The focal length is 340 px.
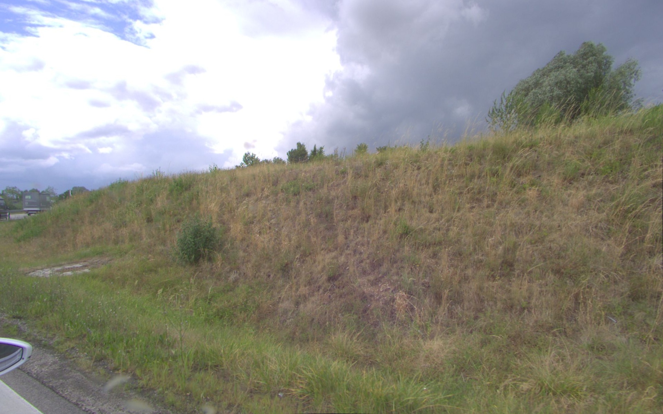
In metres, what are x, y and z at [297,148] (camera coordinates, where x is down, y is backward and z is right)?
(-10.20, -55.19, -5.55)

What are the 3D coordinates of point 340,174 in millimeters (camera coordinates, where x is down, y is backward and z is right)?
(-1107, -10129, 271)

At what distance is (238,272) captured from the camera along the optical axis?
7719mm

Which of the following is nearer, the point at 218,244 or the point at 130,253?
the point at 218,244

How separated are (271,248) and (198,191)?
602 centimetres

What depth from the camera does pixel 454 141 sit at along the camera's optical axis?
30.9 feet

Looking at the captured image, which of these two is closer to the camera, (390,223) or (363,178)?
(390,223)

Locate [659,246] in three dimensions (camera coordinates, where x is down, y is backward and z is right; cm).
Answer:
(47, -490, 474)

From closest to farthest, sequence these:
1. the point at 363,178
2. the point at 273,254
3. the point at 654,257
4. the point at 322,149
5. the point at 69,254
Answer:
the point at 654,257 → the point at 273,254 → the point at 363,178 → the point at 69,254 → the point at 322,149

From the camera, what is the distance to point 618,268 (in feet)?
15.7

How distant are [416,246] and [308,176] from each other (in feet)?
17.4

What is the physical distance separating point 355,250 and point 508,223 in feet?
9.65

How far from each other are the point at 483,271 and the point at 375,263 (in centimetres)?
199

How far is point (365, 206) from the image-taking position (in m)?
7.88

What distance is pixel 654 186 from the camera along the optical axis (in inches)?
235

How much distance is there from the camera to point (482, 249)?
5.91 m

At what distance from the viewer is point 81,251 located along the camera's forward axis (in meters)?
11.0

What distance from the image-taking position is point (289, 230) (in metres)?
8.58

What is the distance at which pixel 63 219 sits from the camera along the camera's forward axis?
58.8 ft

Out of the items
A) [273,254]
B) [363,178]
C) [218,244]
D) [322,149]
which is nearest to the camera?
[273,254]

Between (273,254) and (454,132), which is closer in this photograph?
(273,254)

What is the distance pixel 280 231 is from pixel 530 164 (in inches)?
233

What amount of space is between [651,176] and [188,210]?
12330mm
